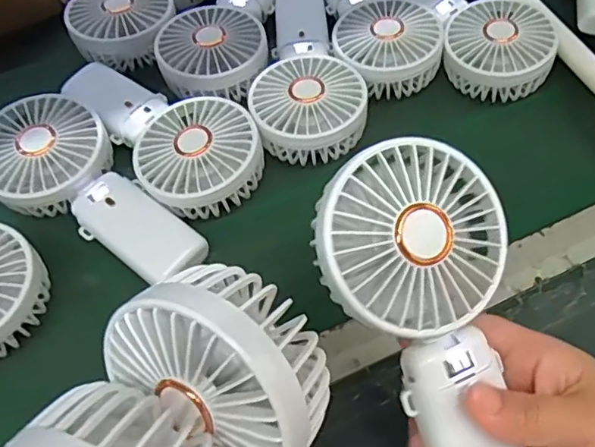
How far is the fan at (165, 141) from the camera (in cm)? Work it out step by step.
Edge pixels: (89, 63), (218, 214)
Physical size ≈ 15.2 cm
Size in pixels = sqrt((218 - 89)^2 + (214 - 63)^2) = 199 px
Focal length ≈ 570 px
Depth = focal length * physical size / size in pixels = 570 * 15.2 / 199 = 43.5 cm
